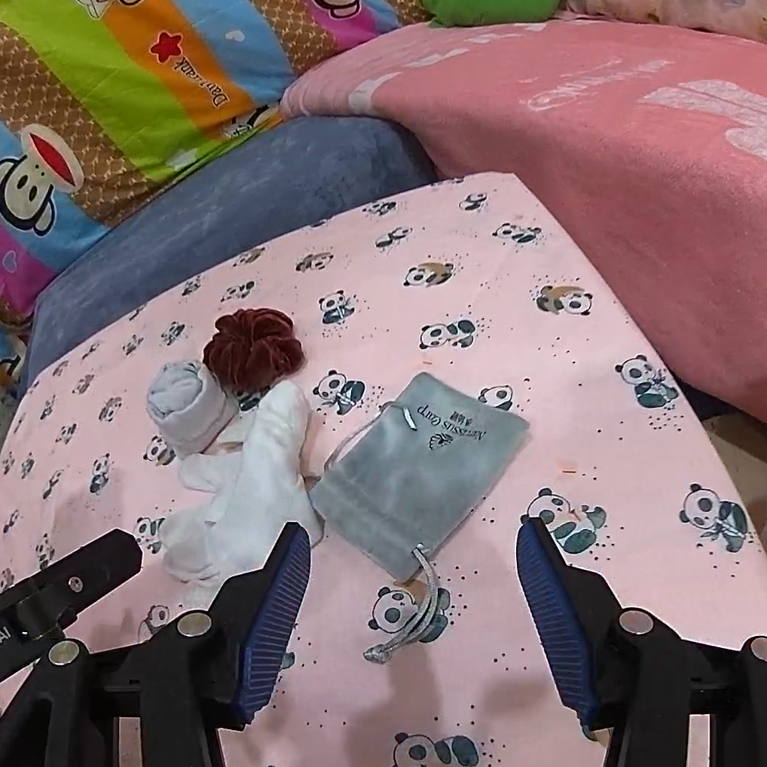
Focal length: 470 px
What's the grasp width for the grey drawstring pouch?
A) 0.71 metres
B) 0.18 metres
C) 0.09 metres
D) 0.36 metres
C
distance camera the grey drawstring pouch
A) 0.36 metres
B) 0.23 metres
B
